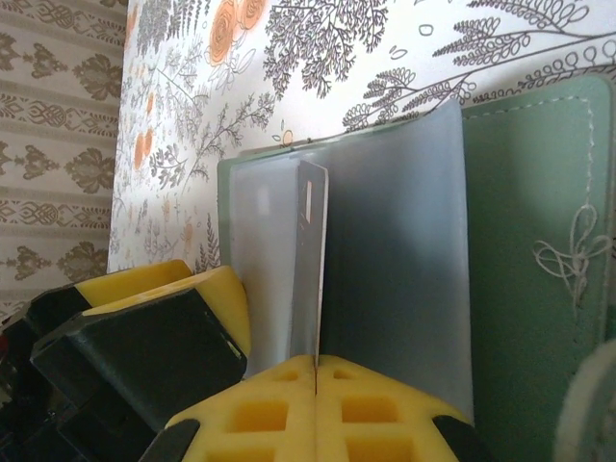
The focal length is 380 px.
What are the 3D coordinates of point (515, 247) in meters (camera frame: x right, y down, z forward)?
(0.045, 0.004, 0.082)

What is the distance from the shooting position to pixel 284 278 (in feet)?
0.50

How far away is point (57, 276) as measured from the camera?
544 millimetres

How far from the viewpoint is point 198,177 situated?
24.5cm

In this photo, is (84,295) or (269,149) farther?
(84,295)

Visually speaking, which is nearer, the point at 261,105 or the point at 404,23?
the point at 404,23

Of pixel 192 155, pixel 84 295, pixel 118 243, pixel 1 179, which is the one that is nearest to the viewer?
pixel 84 295

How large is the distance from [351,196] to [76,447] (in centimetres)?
11.3

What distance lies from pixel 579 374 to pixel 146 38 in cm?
46.6

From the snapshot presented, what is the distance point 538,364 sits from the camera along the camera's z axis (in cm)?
7.7

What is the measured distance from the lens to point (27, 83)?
0.51 meters

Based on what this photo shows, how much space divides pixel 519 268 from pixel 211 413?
6.9 centimetres

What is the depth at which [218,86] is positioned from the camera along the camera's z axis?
0.749 feet

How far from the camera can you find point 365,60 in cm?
12.5

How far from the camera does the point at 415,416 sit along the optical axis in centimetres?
6.3

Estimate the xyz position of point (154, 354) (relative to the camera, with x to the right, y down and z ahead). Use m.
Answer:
(-0.049, 0.039, 0.118)

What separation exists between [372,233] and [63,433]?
0.11 meters
